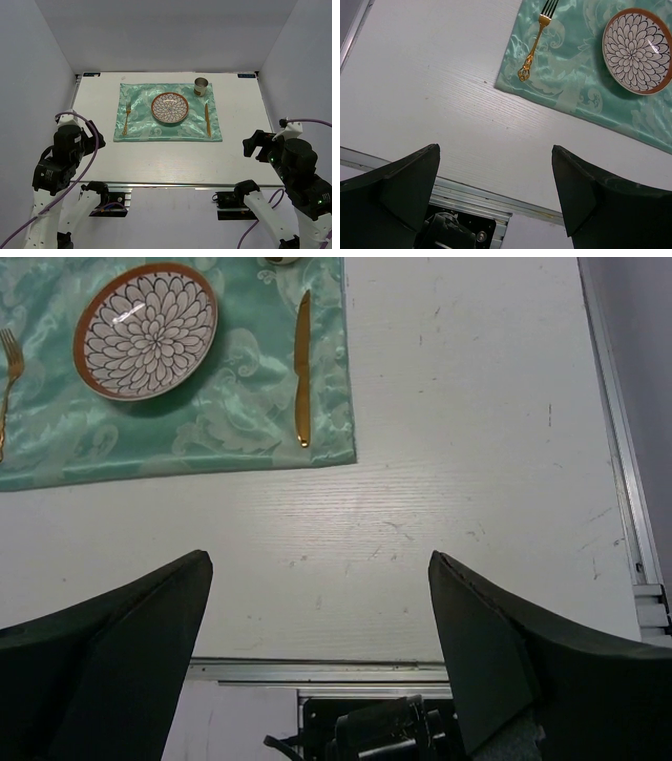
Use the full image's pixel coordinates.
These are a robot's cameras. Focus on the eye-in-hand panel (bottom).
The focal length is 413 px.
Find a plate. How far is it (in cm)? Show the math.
Position in the image: (145, 329)
Opposite edges: (91, 387), (202, 276)
Size in the image = sqrt((202 - 91)^2 + (387 - 276)^2) = 157 px
Real size ≈ 20.4 cm
Distance from the camera = focal length * real size / size in the image = 413 * 20.4 / 157 = 53.7 cm
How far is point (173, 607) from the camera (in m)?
0.115
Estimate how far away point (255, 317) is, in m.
0.534
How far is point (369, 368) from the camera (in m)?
0.494
